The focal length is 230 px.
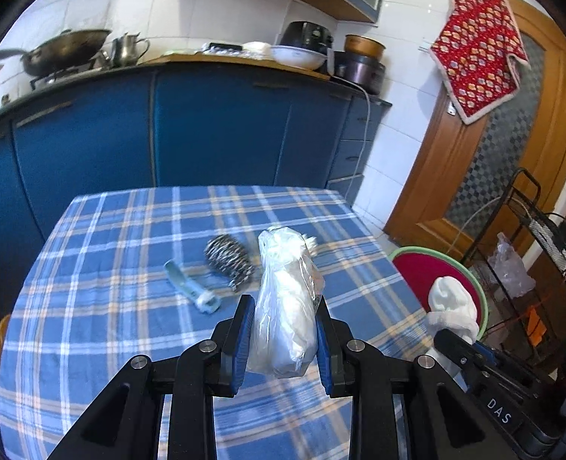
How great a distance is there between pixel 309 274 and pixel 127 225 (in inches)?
12.49

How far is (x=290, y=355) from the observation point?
0.090 metres

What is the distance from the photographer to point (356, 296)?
0.276 m

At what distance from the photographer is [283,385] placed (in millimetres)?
176

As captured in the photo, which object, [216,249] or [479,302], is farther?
[479,302]

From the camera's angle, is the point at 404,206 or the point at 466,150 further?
the point at 404,206

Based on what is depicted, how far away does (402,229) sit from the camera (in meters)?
1.292

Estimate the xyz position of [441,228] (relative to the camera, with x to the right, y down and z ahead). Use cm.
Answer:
(90.8, -2.1, 110.6)

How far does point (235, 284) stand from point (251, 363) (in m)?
0.158

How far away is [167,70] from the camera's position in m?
0.406

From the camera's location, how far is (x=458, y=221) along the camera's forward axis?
1.029 m

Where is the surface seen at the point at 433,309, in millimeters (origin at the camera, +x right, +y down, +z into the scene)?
(127, 65, 158)

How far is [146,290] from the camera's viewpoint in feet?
0.740

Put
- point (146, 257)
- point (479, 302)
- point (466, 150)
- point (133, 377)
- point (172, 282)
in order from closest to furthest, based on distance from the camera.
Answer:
1. point (133, 377)
2. point (172, 282)
3. point (146, 257)
4. point (479, 302)
5. point (466, 150)

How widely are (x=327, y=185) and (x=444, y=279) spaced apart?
3.555 ft

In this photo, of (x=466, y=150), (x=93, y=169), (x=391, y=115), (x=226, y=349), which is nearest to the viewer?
(x=226, y=349)

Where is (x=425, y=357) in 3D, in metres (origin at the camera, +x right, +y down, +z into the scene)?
(0.052, 0.045, 0.063)

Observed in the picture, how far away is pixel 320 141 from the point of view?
965mm

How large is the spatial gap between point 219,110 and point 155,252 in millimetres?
479

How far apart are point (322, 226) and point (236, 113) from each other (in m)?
0.466

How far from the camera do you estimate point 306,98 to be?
759 mm

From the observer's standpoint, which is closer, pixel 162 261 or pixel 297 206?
pixel 162 261

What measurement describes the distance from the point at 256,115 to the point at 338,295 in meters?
0.618
